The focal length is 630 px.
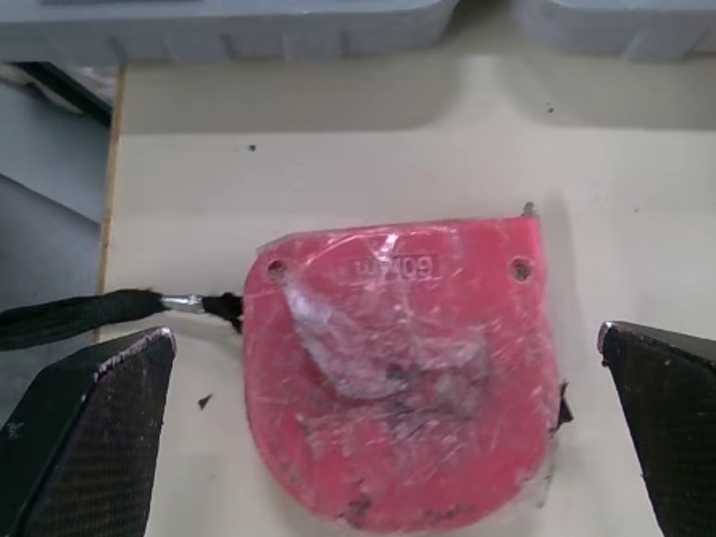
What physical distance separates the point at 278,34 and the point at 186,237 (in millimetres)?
47

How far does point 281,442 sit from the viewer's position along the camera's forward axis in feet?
0.35

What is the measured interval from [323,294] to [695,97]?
0.09m

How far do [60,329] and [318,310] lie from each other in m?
0.06

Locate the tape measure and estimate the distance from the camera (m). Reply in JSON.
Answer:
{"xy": [399, 366], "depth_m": 0.110}

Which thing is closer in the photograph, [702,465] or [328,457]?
[702,465]

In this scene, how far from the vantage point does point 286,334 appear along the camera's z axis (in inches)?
4.44

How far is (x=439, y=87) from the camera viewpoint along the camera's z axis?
14.2 cm

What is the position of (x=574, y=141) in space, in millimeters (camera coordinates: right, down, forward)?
(46, -27, 138)

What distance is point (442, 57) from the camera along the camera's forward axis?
0.14 meters

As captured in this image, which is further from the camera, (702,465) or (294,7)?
(294,7)

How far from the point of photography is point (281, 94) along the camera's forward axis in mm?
143

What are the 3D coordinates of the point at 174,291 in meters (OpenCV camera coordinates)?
(-0.039, 0.005, 0.133)

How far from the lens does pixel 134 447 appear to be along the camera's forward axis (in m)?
0.08

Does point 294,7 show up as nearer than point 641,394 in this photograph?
No

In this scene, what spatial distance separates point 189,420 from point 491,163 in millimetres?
83

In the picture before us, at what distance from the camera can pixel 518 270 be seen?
118mm

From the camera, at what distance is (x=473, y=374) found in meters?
0.11
